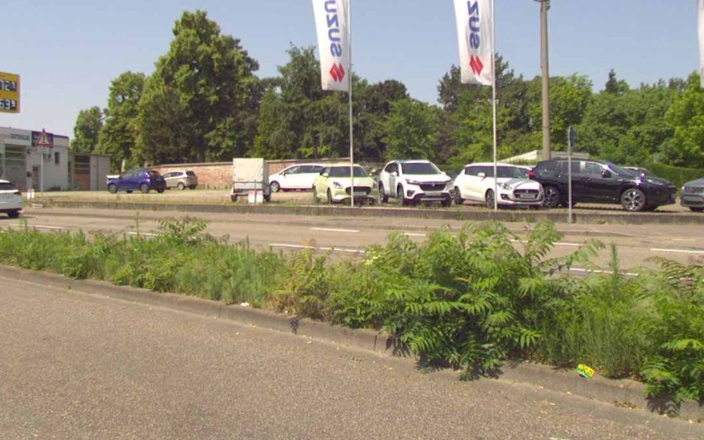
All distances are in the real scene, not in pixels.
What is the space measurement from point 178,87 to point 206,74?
3439 millimetres

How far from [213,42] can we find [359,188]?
48.2 m

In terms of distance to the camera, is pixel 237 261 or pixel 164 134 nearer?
pixel 237 261

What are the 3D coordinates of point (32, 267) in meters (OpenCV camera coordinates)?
(-4.76, 0.68, 9.51)

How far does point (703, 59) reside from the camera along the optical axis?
1952cm

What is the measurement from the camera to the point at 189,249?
9018 millimetres

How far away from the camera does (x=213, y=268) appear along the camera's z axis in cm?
810

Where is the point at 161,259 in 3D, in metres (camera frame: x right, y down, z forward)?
(-2.63, 0.52, 8.90)

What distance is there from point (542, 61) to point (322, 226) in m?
13.2

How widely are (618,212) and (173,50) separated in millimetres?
55879

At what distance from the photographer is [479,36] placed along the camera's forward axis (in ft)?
63.7

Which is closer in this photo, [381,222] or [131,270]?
[131,270]

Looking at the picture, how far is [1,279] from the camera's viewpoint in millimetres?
9601

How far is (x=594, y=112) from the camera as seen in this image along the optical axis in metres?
71.5

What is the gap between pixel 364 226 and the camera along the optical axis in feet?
60.3

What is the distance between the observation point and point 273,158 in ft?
204

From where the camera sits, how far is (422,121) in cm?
7113

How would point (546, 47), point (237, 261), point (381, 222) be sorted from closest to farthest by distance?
point (237, 261) → point (381, 222) → point (546, 47)

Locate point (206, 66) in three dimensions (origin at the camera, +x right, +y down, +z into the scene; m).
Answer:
(-15.35, -15.69, 66.44)

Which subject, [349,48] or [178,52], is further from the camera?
[178,52]

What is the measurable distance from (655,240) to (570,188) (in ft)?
10.3

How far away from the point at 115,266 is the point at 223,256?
4.57ft

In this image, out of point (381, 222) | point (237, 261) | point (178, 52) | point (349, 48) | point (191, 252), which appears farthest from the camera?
point (178, 52)
